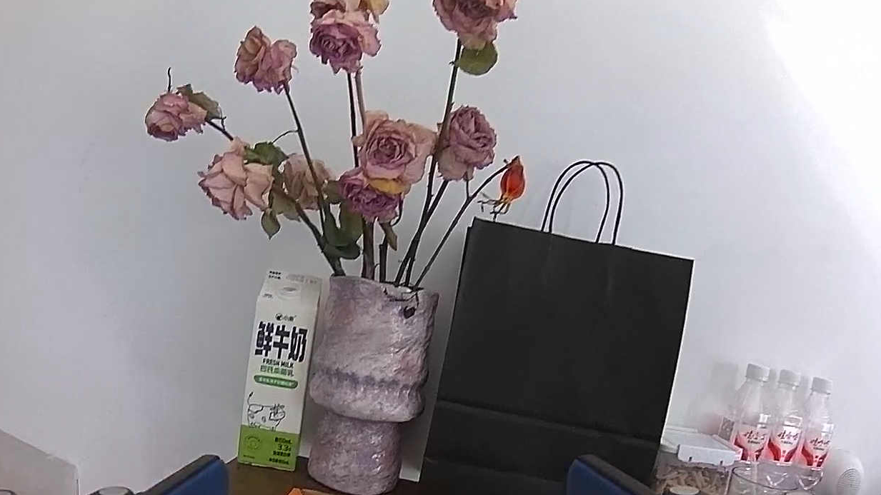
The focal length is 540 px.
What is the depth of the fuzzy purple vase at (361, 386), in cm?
59.7
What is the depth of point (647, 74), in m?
0.604
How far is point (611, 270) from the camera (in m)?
0.534
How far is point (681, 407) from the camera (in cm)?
62.2
